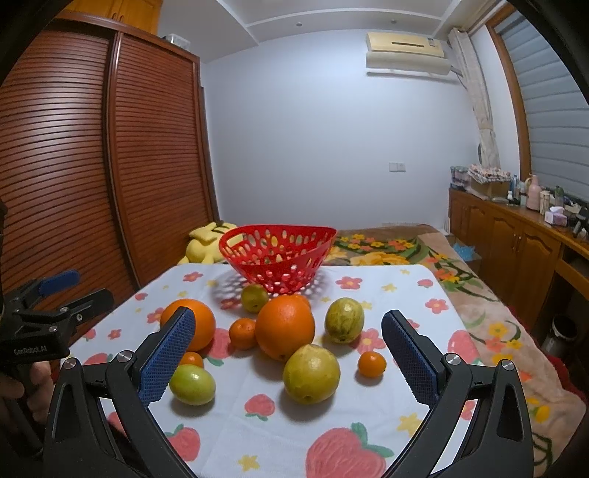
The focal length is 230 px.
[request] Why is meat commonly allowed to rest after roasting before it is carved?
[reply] Resting allows the meat to retain more of its juices when it is carved.
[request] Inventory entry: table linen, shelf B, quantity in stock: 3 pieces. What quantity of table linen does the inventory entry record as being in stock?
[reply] The entry records 3 pieces of table linen in stock.
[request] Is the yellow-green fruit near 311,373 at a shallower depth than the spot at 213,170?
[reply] yes
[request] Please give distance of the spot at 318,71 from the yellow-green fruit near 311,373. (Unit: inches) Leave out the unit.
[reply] 96.3
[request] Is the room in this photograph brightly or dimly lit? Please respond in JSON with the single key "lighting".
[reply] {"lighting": "bright"}
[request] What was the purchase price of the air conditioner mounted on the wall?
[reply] Cannot be determined from the photo.
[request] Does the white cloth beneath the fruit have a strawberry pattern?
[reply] Yes, it does.
